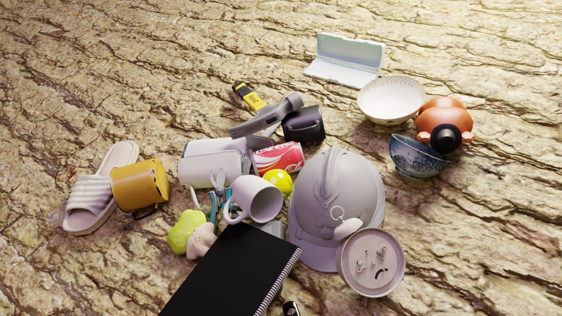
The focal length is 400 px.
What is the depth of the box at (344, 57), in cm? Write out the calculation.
Edges: (316, 48), (382, 66)
Actual size ≈ 17.5 cm
Apparent size = √((382 - 316)² + (66 - 48)²) = 68 px
Depth = focal length · actual size / apparent size = 400 · 17.5 / 68 = 102.9 cm
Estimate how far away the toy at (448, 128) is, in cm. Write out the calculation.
Edges: (414, 123), (473, 123)
Actual size ≈ 11.6 cm
Apparent size = 473 - 414 = 59 px
Depth = focal length · actual size / apparent size = 400 · 11.6 / 59 = 78.6 cm
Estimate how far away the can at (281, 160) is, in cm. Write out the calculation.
Edges: (253, 167), (303, 154)
Actual size ≈ 10.9 cm
Apparent size = √((303 - 253)² + (167 - 154)²) = 52 px
Depth = focal length · actual size / apparent size = 400 · 10.9 / 52 = 83.8 cm
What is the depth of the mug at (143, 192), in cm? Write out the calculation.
Edges: (113, 196), (169, 183)
Actual size ≈ 12.2 cm
Apparent size = √((169 - 113)² + (196 - 183)²) = 57 px
Depth = focal length · actual size / apparent size = 400 · 12.2 / 57 = 85.6 cm
